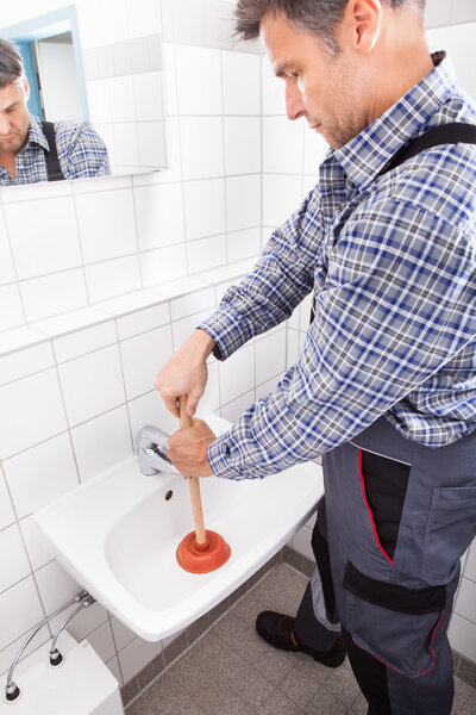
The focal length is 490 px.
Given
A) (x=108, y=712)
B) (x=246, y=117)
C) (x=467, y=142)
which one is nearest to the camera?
(x=467, y=142)

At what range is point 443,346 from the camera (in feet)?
2.09

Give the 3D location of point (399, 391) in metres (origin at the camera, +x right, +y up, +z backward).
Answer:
(0.23, -0.05, -0.68)

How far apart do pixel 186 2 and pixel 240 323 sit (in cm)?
77

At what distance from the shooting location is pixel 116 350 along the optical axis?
1.13 metres

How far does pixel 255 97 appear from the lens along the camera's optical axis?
1.38 meters

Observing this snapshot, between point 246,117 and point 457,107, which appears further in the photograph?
point 246,117

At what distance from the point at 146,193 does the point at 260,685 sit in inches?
59.2

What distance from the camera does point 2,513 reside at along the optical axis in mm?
1021

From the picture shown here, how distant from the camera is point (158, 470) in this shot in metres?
1.20

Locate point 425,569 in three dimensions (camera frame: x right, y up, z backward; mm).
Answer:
(332, -374, -860)

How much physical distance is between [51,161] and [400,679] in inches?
49.3

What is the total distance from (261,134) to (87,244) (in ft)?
2.20

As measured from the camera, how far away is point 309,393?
71 cm

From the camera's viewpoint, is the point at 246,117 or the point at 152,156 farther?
the point at 246,117

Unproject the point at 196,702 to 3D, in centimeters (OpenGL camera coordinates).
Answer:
(-13, -106, -149)

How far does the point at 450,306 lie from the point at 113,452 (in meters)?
0.89

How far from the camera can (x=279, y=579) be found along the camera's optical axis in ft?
6.18

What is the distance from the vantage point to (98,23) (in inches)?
38.9

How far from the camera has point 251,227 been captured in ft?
4.97

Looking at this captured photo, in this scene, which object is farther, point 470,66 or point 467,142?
point 470,66

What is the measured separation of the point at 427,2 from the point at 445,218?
77 cm

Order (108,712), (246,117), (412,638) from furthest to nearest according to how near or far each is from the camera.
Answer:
1. (246,117)
2. (108,712)
3. (412,638)
